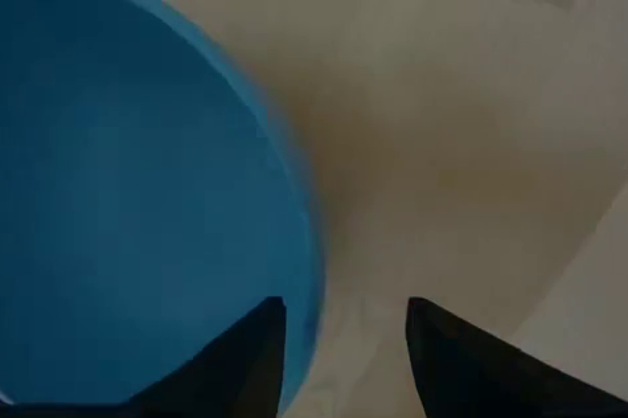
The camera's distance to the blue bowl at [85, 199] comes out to 0.169 meters.
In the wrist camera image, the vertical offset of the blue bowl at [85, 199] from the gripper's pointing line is 0.014 meters up.
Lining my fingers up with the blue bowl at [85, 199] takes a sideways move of 0.101 meters left.
